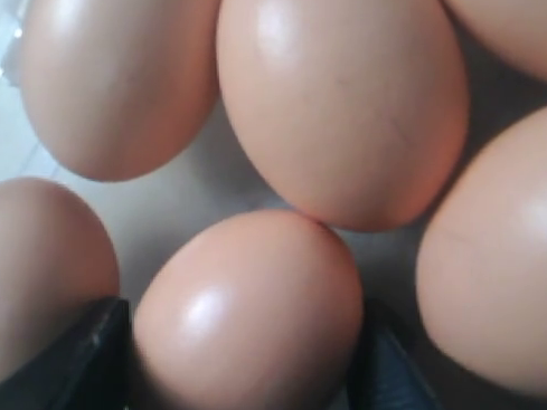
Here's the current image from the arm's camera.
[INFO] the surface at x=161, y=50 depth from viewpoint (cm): 10
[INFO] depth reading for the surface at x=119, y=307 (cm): 11
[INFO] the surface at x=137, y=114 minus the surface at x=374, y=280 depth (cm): -3
